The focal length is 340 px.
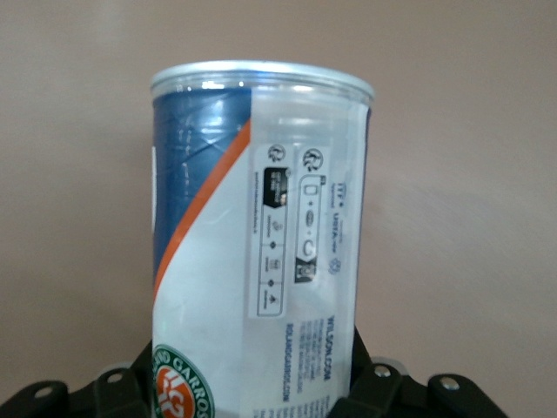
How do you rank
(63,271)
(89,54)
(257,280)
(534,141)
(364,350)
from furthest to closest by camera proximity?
(63,271) > (89,54) > (534,141) > (364,350) > (257,280)

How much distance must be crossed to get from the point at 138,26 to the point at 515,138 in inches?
12.46

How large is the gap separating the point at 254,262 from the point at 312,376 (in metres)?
0.039

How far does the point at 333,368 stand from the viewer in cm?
10.4

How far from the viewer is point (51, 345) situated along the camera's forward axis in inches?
12.68

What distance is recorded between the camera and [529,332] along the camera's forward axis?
261 millimetres

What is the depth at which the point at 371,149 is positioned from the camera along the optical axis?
0.266m

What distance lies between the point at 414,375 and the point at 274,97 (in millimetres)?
274

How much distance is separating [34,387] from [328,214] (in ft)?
0.334

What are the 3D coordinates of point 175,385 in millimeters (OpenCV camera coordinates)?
(-31, 51, 98)

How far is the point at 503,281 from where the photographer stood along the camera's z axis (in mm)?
260

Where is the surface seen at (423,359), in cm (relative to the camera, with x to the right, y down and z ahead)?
(11.7, 12.2, 27.4)

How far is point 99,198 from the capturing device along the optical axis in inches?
11.91

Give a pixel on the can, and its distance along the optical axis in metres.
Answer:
(257, 252), 0.092 metres

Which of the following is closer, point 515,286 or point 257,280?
point 257,280

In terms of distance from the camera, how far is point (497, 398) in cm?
26.7

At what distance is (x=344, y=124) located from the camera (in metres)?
0.098

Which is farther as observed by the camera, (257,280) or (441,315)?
(441,315)
